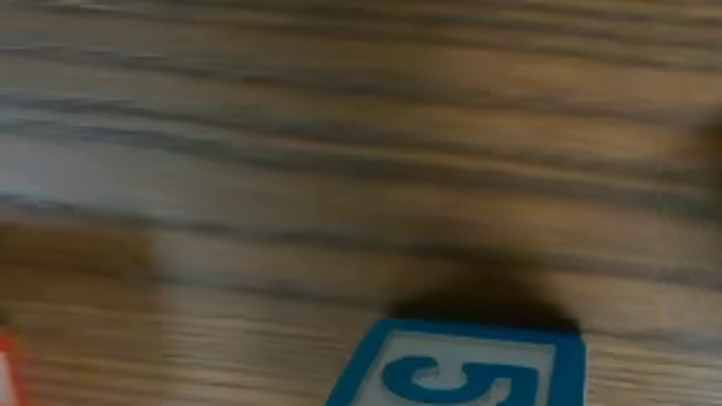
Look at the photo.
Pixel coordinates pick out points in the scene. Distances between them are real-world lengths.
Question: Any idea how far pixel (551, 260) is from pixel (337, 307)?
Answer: My estimate is 3.2 cm.

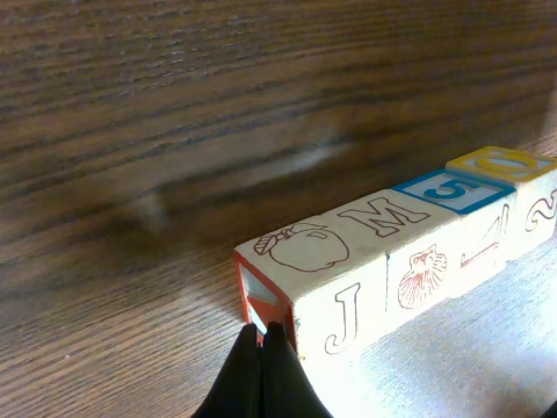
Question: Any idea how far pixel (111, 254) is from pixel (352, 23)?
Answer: My estimate is 9.1 cm.

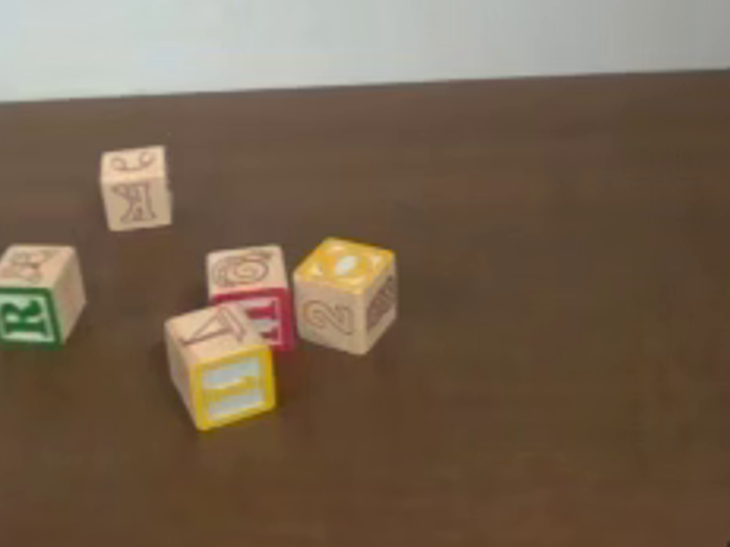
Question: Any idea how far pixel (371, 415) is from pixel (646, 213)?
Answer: My estimate is 18.6 cm.

